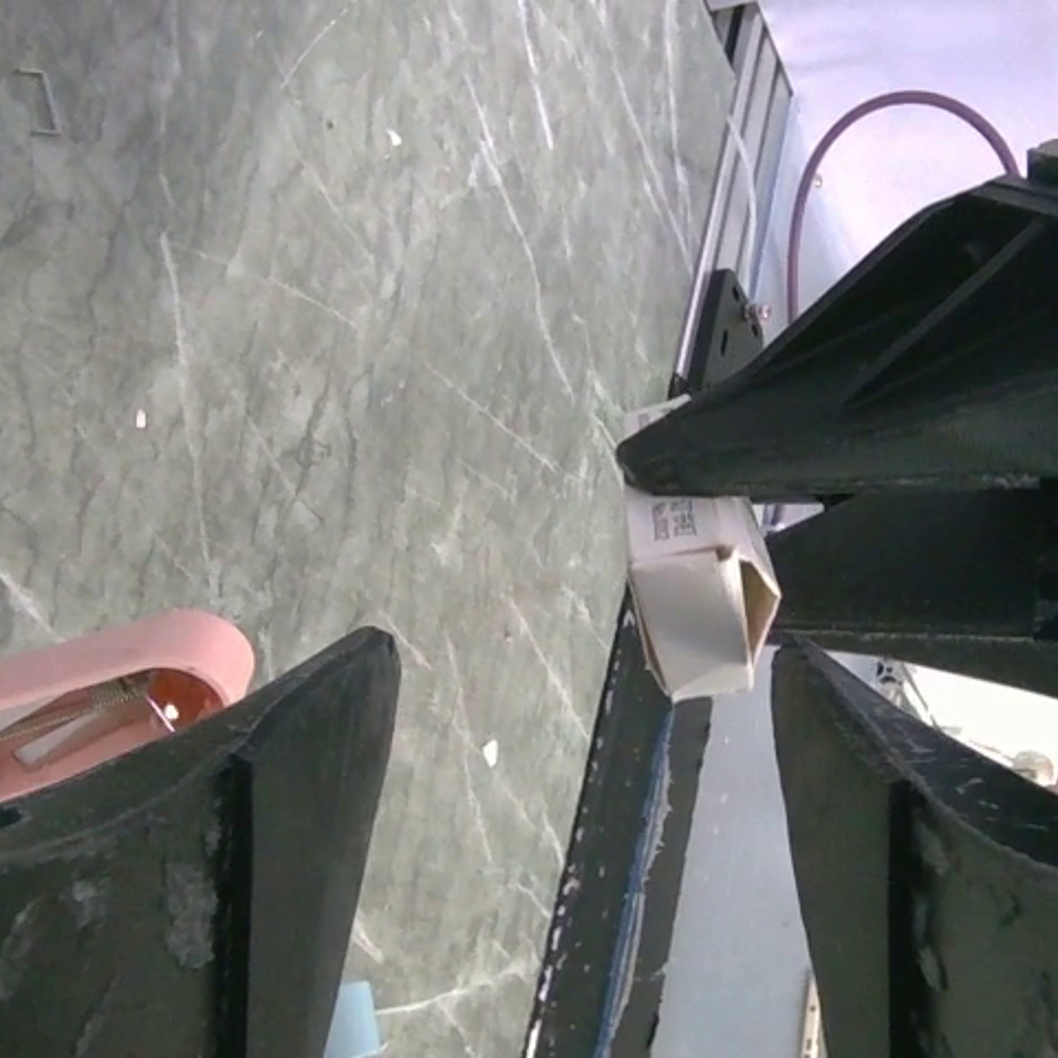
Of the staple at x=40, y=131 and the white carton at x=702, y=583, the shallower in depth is the white carton.
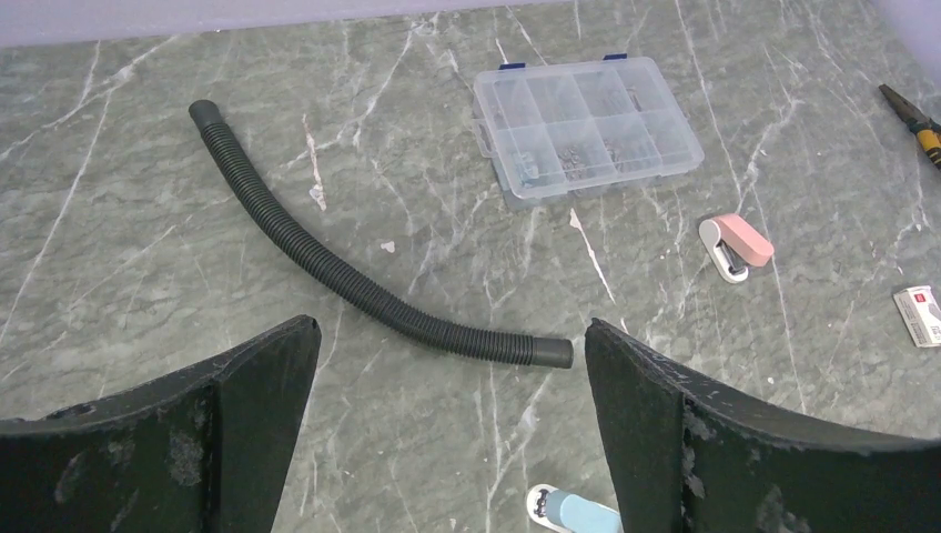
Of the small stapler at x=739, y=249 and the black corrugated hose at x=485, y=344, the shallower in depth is the black corrugated hose.
